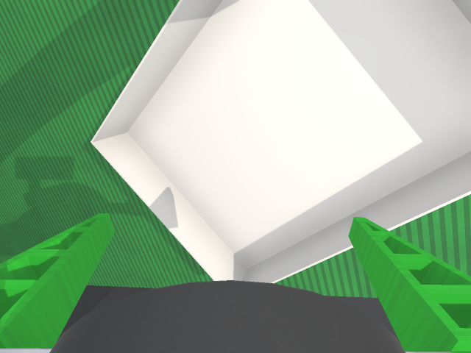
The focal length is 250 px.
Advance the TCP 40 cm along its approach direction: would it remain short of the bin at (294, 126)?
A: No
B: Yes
A

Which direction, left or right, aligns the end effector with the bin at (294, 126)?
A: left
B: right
B

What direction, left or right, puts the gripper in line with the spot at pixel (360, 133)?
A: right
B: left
A

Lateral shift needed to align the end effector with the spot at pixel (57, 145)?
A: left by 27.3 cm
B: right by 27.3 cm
A

